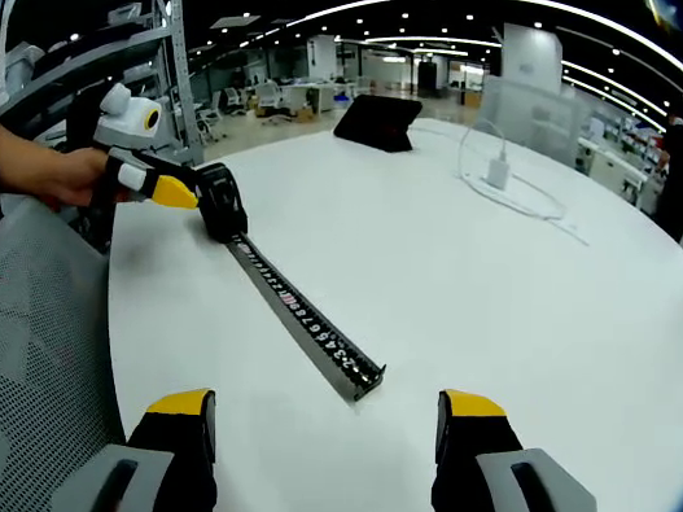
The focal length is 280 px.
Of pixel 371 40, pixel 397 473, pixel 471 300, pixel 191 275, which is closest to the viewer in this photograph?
pixel 397 473

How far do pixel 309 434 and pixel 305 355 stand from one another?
6.0 centimetres

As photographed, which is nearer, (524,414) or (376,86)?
(524,414)

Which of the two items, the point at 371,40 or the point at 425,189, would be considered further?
the point at 371,40

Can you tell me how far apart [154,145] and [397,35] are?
601.8 centimetres

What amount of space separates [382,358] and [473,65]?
241.25 inches

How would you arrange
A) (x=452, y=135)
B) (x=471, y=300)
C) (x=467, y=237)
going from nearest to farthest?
(x=471, y=300) → (x=467, y=237) → (x=452, y=135)

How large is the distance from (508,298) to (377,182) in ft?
0.878

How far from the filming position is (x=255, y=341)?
7.63 inches

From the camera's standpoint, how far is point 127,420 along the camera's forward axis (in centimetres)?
12.5

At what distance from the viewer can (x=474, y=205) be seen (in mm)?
367

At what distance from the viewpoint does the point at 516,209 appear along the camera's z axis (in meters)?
0.365

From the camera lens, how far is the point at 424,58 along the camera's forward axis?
458.5cm

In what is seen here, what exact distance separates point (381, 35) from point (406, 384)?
668.9 cm

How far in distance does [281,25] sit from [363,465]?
6346 mm

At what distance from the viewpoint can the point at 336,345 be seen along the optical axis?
0.594 ft

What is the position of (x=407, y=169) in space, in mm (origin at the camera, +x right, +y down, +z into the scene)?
(120, -155, 466)

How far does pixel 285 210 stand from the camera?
34.8 cm

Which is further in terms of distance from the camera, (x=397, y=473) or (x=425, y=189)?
(x=425, y=189)

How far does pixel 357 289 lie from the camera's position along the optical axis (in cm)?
23.7

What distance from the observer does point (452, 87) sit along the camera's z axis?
4.625 m

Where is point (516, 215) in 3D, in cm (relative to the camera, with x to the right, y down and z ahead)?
(26.3, -6.0, 34.9)

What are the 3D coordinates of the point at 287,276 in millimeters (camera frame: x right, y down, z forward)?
(-50, 19, 251)
